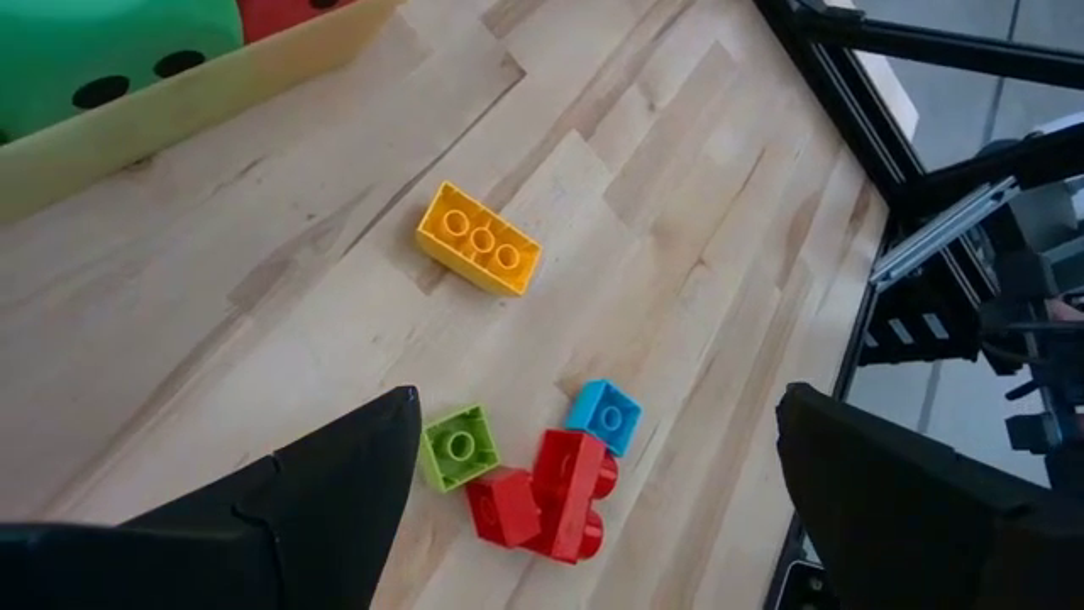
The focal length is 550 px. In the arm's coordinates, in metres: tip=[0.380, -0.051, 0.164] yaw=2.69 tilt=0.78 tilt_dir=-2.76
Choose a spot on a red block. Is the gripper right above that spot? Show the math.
Red block: at (498, 492)
Spot straight below the gripper: (358, 415)
Gap right in the image ≈ 0.058 m
Gap up in the image ≈ -0.035 m
Image right, in the arm's axes = (cos(yaw), sin(yaw)) = (cos(2.69), sin(2.69)) = (-0.900, 0.436)
Image up, in the arm's axes = (-sin(yaw), cos(yaw)) = (-0.436, -0.900)
Move = gap right * image right + gap up * image up = 0.058 * (-0.900, 0.436) + (-0.035) * (-0.436, -0.900) = (-0.037, 0.057) m
Target = tip + move = (0.380, -0.051) + (-0.037, 0.057) = (0.343, 0.006) m
Distance to move = sqrt((-0.037)^2 + 0.057^2) = 0.068 m
Lined up (within 0.02 m)? 0.068 >= 0.02, so no
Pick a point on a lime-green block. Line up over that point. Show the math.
Lime-green block: at (461, 456)
Spot straight below the gripper: (358, 415)
Gap right in the image ≈ 0.044 m
Gap up in the image ≈ -0.019 m
Image right, in the arm's axes = (cos(yaw), sin(yaw)) = (cos(2.69), sin(2.69)) = (-0.900, 0.436)
Image up, in the arm's axes = (-sin(yaw), cos(yaw)) = (-0.436, -0.900)
Move = gap right * image right + gap up * image up = 0.044 * (-0.900, 0.436) + (-0.019) * (-0.436, -0.900) = (-0.031, 0.036) m
Target = tip + move = (0.380, -0.051) + (-0.031, 0.036) = (0.349, -0.015) m
Distance to move = sqrt((-0.031)^2 + 0.036^2) = 0.048 m
Already lined up (within 0.02 m)? 0.048 >= 0.02, so no
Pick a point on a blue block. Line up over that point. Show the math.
Blue block: at (603, 414)
Spot straight below the gripper: (358, 415)
Gap right in the image ≈ 0.126 m
Gap up in the image ≈ 0.001 m
Image right, in the arm's axes = (cos(yaw), sin(yaw)) = (cos(2.69), sin(2.69)) = (-0.900, 0.436)
Image up, in the arm's axes = (-sin(yaw), cos(yaw)) = (-0.436, -0.900)
Move = gap right * image right + gap up * image up = 0.126 * (-0.900, 0.436) + 0.001 * (-0.436, -0.900) = (-0.114, 0.054) m
Target = tip + move = (0.380, -0.051) + (-0.114, 0.054) = (0.266, 0.003) m
Distance to move = sqrt((-0.114)^2 + 0.054^2) = 0.126 m
Already lined up (within 0.02 m)? 0.126 >= 0.02, so no
